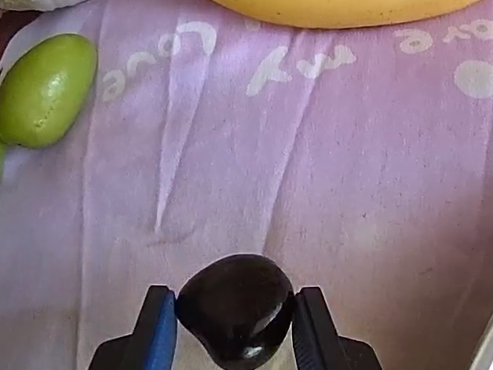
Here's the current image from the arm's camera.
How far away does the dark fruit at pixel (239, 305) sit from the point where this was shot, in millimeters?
116
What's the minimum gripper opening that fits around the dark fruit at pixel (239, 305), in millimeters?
28
